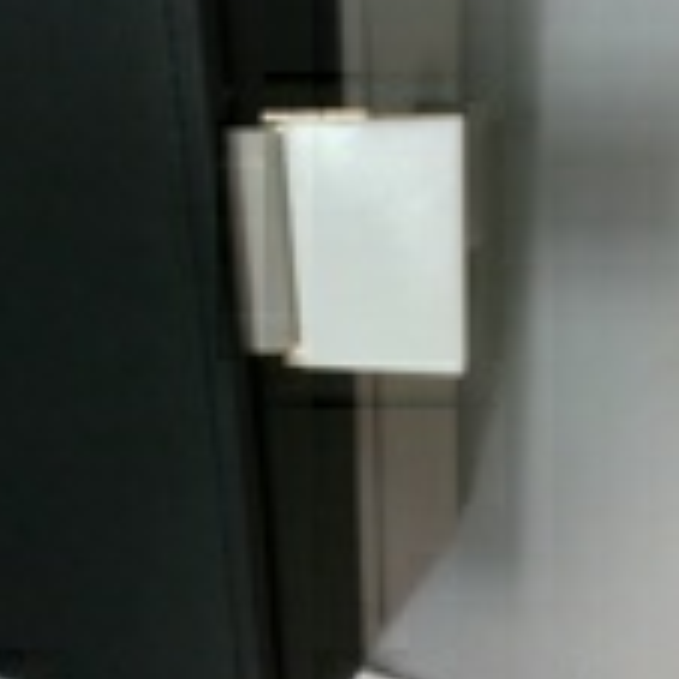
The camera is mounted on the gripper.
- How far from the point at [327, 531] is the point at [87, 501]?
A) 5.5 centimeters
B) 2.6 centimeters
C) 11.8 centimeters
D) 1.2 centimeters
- A
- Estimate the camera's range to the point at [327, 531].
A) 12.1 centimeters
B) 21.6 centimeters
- B
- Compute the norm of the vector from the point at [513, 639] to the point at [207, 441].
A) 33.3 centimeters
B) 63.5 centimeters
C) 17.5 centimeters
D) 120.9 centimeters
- C
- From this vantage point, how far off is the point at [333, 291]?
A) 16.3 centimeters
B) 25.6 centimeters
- A
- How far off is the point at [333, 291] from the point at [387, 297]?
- 1.0 centimeters
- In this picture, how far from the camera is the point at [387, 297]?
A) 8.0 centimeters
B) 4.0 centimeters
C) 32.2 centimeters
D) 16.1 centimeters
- D
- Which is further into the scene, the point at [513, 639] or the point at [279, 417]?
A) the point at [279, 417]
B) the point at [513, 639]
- B
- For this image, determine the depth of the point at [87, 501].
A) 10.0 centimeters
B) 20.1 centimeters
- B
